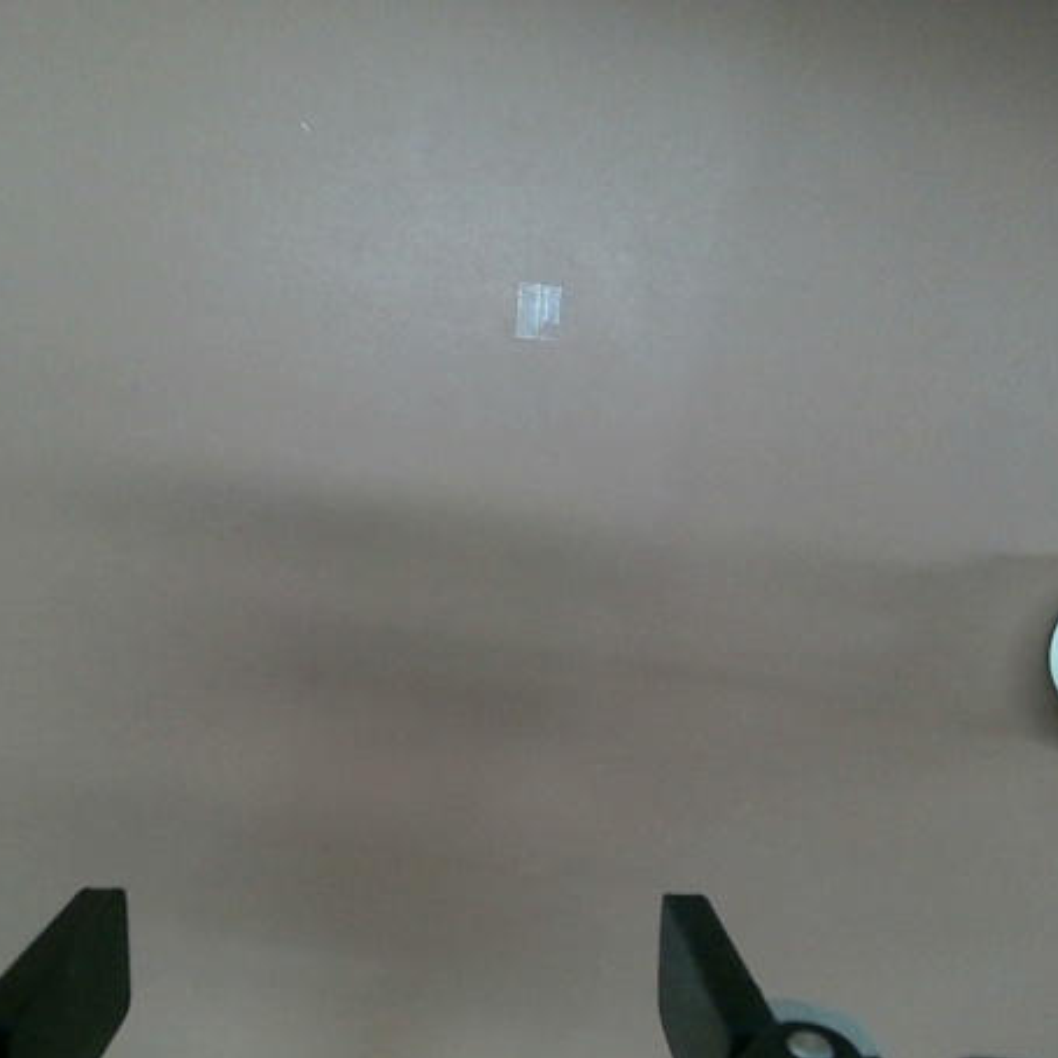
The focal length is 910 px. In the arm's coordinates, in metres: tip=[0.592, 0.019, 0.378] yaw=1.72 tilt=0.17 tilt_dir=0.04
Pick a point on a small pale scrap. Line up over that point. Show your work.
Small pale scrap: pixel (537, 308)
Spot straight below the gripper: (448, 509)
Offset right in the picture: about 0.053 m
Offset up in the picture: about 0.115 m
Picture right, in the arm's axes = (cos(yaw), sin(yaw)) = (cos(1.72), sin(1.72)) = (-0.149, 0.989)
Picture up, in the arm's axes = (-sin(yaw), cos(yaw)) = (-0.989, -0.149)
Move = offset right * picture right + offset up * picture up = 0.053 * (-0.149, 0.989) + 0.115 * (-0.989, -0.149) = (-0.122, 0.035) m
Target = tip + move = (0.592, 0.019) + (-0.122, 0.035) = (0.470, 0.054) m
Distance to move = sqrt((-0.122)^2 + 0.035^2) = 0.127 m
Lined up before moving (within 0.02 m)? 0.127 >= 0.02, so no
